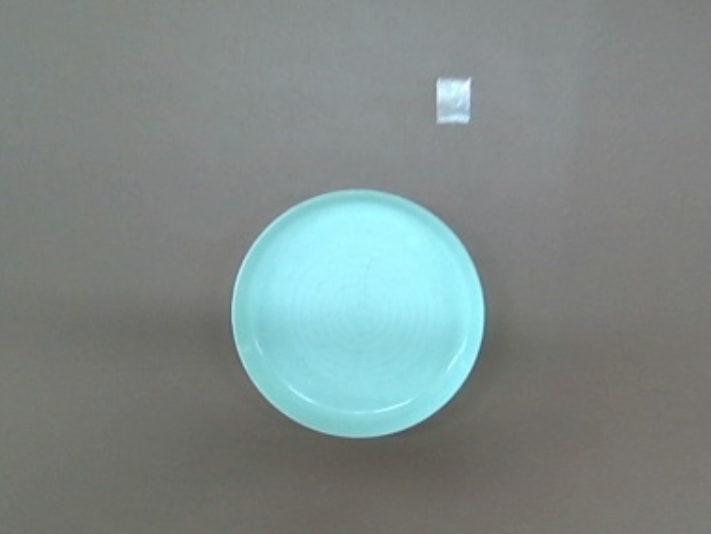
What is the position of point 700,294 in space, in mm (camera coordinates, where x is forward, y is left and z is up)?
(542, -268, -21)

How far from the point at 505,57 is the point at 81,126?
0.993 ft

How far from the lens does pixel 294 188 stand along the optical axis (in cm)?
54.2

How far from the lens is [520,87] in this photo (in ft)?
1.73

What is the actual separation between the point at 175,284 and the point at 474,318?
0.730 ft

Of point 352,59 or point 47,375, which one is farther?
point 47,375

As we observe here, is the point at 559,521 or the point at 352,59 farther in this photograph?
the point at 559,521

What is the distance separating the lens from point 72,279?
0.56 meters

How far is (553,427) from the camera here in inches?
21.97

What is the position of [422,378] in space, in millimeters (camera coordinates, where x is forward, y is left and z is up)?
(556, -52, -87)

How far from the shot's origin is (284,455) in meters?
0.57

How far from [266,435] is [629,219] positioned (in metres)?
0.32

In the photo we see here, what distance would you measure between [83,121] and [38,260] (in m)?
0.11

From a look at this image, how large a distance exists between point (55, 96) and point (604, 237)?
15.99 inches

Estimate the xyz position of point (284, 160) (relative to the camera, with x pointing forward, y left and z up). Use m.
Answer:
(0.540, 0.049, 0.075)

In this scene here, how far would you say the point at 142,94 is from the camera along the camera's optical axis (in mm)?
537

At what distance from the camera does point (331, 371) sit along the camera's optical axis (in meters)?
0.56

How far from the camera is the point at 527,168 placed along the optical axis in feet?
1.75

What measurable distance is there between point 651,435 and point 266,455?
30.7cm

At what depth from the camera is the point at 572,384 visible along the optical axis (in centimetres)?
55.4
